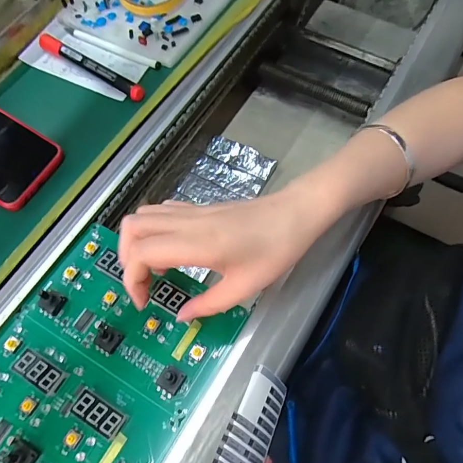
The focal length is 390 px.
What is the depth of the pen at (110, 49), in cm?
42.2
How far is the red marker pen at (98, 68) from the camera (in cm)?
40.5
